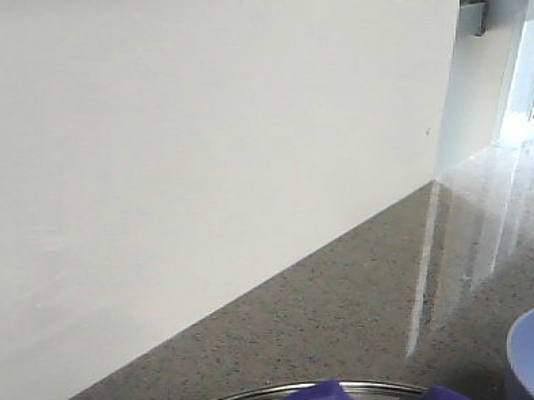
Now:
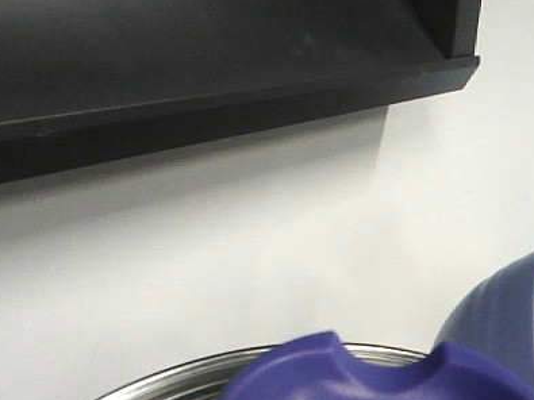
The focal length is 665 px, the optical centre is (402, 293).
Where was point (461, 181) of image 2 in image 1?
[310, 20]
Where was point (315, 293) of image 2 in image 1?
[59, 141]
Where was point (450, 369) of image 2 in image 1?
moved
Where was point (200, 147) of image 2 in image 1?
out of view
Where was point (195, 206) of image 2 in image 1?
out of view
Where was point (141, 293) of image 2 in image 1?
out of view
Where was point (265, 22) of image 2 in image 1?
out of view
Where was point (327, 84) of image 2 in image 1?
out of view
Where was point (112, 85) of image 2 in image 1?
out of view
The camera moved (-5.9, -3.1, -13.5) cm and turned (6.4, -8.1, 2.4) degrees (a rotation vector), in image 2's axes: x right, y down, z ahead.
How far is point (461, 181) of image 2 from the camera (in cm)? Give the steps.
In image 1: (310, 20)
Lens distortion: small
Without the rotation = (310, 20) rotated by (-6.4, 8.1, -2.4) degrees = (397, 108)
Disparity in y = 108 − 181 = -73 px
Pixels from centre = 108 − 293 = -185 px
Depth = (focal length × move down − pixels from centre × move ahead) / disparity = (665 × (-3.1) − (-185) × (-13.5)) / (-73) = (-2061.5 − 2497.5) / (-73) = -4559 / (-73) = 62.5 cm
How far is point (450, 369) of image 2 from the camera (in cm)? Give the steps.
In image 1: it moved, so can't triangulate
Depth by eye ≈ 12.4 cm
